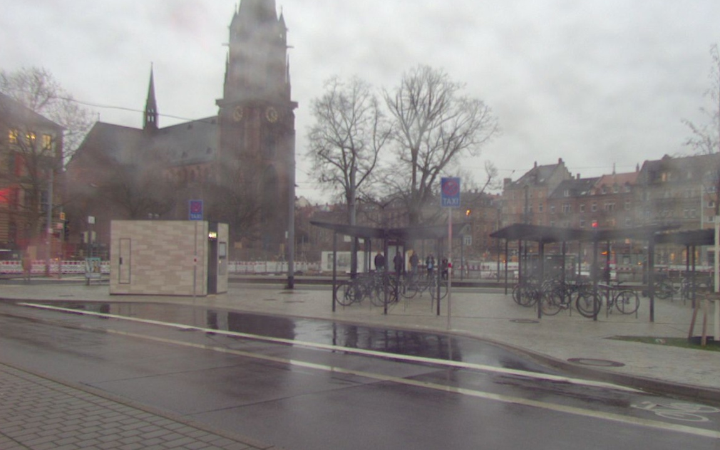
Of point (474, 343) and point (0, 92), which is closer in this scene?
point (474, 343)

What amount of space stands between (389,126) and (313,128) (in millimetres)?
9986

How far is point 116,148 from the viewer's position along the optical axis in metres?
75.7

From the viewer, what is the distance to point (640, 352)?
34.0 feet

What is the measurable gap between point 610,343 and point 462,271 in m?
37.0

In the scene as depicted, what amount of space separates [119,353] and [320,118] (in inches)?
1774

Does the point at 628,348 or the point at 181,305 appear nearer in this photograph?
the point at 628,348

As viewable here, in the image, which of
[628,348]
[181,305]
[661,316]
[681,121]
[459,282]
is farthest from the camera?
[459,282]

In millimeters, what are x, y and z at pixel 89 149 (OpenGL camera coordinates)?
(-28741, 7788, -66870)

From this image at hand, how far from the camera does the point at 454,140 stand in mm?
62354

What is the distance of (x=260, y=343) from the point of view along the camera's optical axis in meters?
11.5

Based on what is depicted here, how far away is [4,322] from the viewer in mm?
14869

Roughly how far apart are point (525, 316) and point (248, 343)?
9640 millimetres

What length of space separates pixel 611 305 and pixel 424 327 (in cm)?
772

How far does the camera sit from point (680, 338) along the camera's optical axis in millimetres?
13688

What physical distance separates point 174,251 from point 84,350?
13521 mm

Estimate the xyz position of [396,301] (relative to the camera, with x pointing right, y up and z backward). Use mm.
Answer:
(1312, -2636, -22033)

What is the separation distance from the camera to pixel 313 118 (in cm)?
6288

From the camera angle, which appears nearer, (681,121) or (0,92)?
(681,121)

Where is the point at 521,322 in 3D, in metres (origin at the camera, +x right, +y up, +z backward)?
(4.23, -2.48, -16.17)

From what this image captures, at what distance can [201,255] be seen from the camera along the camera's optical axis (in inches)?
918

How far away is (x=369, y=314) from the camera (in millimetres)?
17873

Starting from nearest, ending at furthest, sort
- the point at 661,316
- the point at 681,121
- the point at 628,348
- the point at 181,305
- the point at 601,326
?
the point at 628,348 < the point at 681,121 < the point at 601,326 < the point at 661,316 < the point at 181,305
